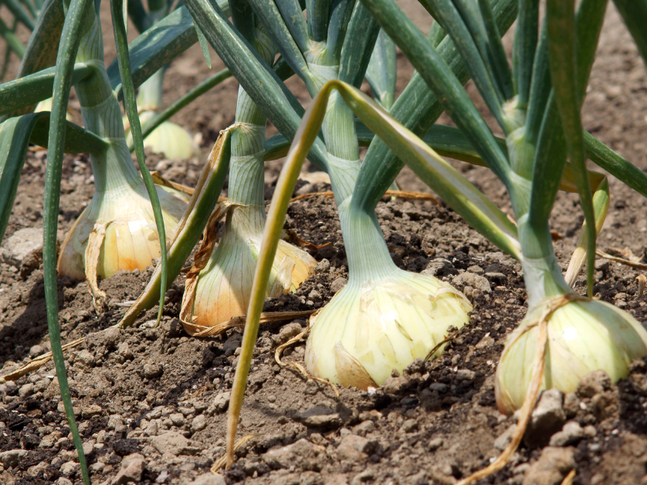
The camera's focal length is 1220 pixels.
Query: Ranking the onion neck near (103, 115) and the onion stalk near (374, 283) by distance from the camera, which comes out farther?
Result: The onion neck lies farther out.
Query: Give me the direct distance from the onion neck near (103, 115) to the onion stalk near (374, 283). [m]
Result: Roughly 0.335 m.
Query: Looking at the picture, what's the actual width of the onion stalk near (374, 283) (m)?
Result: 0.081 m, roughly.
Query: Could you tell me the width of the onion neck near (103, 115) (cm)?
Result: Maybe 2.9 cm.
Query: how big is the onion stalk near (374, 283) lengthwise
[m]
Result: It's 0.192 m long.
